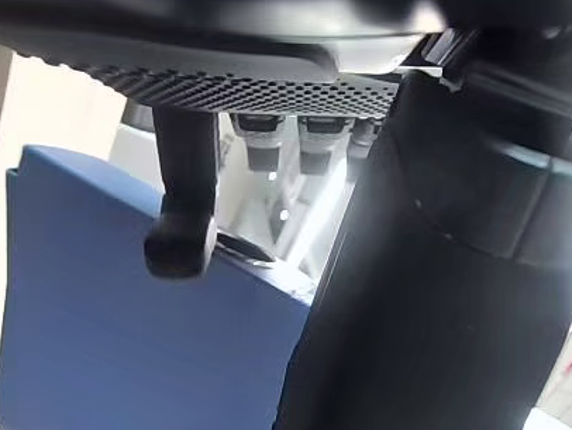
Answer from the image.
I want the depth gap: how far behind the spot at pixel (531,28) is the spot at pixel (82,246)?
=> Around 8.5 cm.
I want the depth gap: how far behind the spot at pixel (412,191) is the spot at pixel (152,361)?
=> Around 8.3 cm.
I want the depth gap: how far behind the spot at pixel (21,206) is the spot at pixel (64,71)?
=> Around 5.2 cm.
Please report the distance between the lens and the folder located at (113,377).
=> Around 13.5 cm.
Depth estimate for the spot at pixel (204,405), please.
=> Around 12.7 cm.
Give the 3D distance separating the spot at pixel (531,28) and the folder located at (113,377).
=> Around 14.1 cm.
